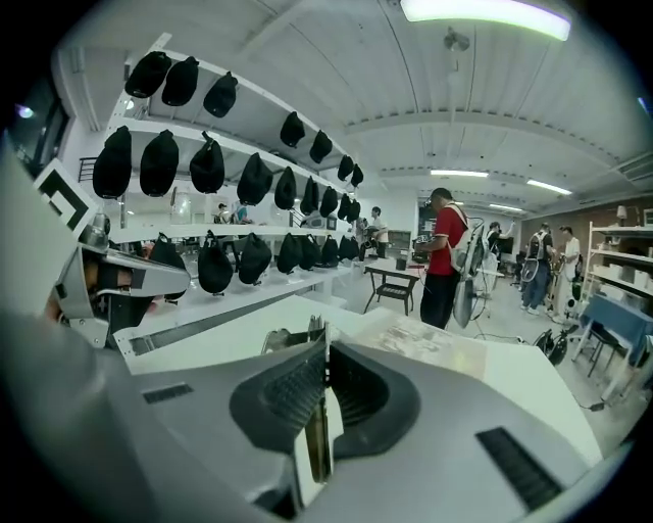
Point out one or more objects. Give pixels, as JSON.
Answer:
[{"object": "clip", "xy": [320, 441]}]

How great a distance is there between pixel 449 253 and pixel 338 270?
1.090 m

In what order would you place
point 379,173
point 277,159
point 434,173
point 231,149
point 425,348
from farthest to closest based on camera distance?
point 379,173 > point 434,173 > point 277,159 > point 231,149 > point 425,348

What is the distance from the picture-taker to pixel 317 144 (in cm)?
98.7

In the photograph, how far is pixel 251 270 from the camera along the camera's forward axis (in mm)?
711

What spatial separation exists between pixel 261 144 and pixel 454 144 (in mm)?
3230

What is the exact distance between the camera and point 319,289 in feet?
7.422

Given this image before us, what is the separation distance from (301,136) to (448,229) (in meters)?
1.291

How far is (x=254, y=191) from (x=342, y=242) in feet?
3.265

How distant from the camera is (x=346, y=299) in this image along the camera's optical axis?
2067 mm

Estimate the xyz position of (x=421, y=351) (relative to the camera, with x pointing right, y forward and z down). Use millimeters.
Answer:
(160, 225, 150)

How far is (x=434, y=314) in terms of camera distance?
125.3 cm

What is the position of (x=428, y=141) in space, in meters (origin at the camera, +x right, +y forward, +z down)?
(1.808, 2.104, -2.296)

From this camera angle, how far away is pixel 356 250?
1706mm

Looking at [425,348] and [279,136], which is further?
[279,136]

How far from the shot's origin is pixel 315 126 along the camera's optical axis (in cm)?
98.5

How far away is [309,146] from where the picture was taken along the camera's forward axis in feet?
4.151

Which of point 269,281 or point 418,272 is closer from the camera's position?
point 269,281
